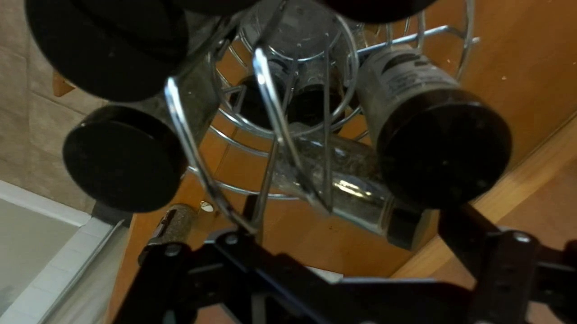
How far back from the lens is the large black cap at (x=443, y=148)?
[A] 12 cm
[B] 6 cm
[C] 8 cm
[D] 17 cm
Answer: [A] 12 cm
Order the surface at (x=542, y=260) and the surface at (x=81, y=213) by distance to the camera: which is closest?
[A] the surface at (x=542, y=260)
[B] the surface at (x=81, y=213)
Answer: [A] the surface at (x=542, y=260)
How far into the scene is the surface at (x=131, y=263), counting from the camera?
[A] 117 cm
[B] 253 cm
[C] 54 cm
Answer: [C] 54 cm
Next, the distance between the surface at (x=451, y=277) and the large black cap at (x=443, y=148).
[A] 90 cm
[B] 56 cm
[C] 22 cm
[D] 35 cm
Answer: [D] 35 cm
